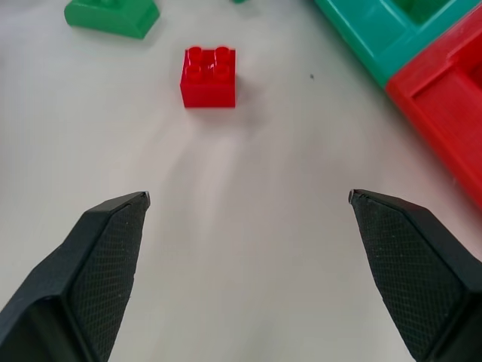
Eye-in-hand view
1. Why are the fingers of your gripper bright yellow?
They aren't yellow; my gripper's fingers are black.
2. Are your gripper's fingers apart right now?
Yes, my two fingers are apart with a gap between them.
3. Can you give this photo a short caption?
Toy brick ahead of an open gripper
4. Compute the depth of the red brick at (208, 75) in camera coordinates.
Roughly 183 millimeters.
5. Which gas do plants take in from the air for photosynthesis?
Carbon dioxide
